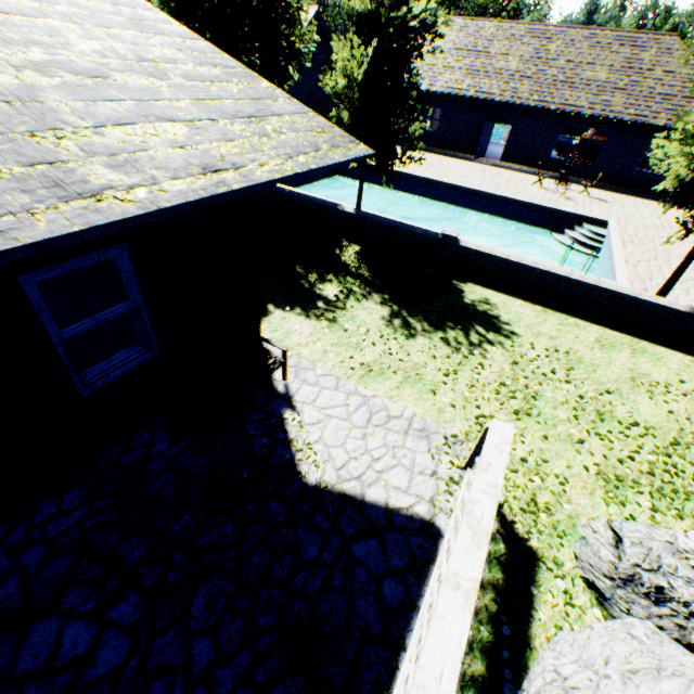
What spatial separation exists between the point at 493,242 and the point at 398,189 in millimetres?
6377

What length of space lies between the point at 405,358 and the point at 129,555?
510cm

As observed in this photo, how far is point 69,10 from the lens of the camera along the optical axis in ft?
12.8

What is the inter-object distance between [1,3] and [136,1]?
231 cm

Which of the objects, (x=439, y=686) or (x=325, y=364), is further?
(x=325, y=364)

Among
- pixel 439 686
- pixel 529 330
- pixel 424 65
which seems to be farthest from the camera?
pixel 424 65

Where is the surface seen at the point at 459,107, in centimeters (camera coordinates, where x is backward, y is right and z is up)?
(-2467, 798, 1700)

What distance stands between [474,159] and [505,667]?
2795 centimetres

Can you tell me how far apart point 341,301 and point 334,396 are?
9.83 ft

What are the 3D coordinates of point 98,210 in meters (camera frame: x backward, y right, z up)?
(-2.10, -1.51, 0.82)

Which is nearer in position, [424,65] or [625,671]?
[625,671]

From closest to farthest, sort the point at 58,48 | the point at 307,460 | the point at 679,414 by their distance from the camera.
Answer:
the point at 58,48, the point at 307,460, the point at 679,414

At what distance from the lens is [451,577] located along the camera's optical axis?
2.96 meters

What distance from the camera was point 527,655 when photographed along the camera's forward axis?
11.4 feet

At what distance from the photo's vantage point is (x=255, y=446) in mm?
4977

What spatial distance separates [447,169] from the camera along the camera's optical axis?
21.1m

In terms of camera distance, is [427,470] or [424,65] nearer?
[427,470]

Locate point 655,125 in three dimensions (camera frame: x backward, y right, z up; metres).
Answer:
(-20.25, 18.00, 12.94)

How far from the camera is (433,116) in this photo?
3528 centimetres

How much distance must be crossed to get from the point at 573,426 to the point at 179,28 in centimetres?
863

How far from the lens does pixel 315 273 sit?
9117 millimetres

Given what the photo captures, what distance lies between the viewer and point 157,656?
125 inches

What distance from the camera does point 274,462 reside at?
4.81 m
